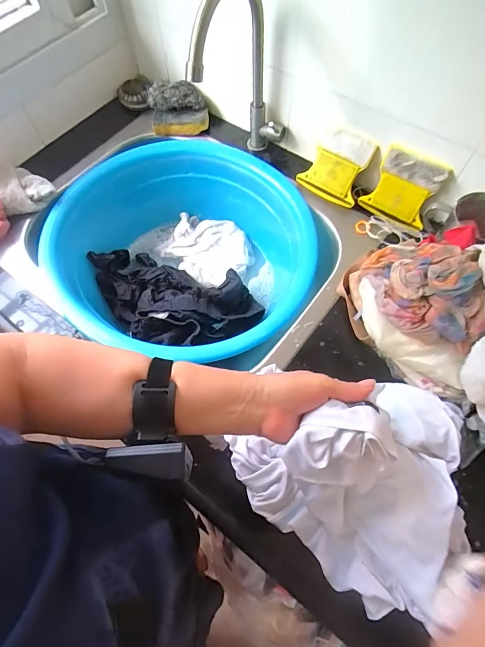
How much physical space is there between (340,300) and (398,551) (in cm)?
32.4

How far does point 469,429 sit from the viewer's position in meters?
0.452

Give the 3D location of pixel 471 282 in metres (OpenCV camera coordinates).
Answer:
(0.253, -0.045, 0.401)

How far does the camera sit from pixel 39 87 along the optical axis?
2.184 ft

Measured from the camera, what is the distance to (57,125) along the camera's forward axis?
707mm

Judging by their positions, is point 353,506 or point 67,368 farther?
point 353,506

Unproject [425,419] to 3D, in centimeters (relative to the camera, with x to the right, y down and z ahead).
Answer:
(21.8, 11.4, 43.3)

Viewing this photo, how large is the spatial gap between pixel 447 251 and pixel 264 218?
0.405 m

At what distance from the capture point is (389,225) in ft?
1.989

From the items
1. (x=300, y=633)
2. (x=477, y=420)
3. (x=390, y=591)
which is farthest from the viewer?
(x=300, y=633)

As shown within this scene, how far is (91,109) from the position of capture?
2.482ft

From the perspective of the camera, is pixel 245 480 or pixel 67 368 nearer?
pixel 67 368

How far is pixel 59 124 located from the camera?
2.328ft

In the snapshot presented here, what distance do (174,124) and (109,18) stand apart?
0.683 feet

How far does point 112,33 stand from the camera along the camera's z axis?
2.252ft

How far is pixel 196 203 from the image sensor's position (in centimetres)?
79.1

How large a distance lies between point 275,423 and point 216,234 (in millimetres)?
537

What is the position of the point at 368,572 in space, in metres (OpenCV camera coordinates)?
(0.134, 0.264, 0.385)

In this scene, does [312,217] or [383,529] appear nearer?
[383,529]

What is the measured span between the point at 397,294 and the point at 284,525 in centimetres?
30.7

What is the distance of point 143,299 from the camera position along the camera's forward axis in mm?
697

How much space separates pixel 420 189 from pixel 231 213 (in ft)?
1.269

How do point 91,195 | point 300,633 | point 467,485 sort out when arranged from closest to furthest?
point 467,485
point 91,195
point 300,633
